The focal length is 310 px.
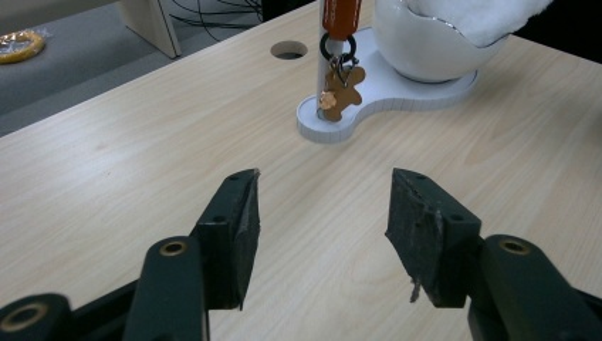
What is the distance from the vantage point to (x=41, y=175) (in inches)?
10.69

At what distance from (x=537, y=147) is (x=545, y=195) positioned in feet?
0.20

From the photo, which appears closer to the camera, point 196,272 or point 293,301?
point 196,272

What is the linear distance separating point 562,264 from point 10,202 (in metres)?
0.43

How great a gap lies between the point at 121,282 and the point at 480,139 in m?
0.33

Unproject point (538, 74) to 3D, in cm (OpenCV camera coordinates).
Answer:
(29.0, -11.7, 37.2)

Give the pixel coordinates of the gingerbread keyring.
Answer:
[341, 88]

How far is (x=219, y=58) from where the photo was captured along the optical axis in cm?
39.5

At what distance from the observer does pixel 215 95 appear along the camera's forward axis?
1.133ft

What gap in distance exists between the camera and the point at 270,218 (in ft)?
0.80

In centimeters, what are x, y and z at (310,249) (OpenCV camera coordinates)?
(0.7, 5.8, 22.7)

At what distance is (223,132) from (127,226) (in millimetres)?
121

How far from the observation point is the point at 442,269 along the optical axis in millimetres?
75

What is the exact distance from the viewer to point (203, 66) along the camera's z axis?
385 millimetres

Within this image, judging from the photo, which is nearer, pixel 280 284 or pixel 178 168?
pixel 280 284

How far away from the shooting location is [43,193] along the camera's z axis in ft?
0.85

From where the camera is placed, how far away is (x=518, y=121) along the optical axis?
0.32 meters

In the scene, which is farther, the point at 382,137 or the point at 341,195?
the point at 382,137
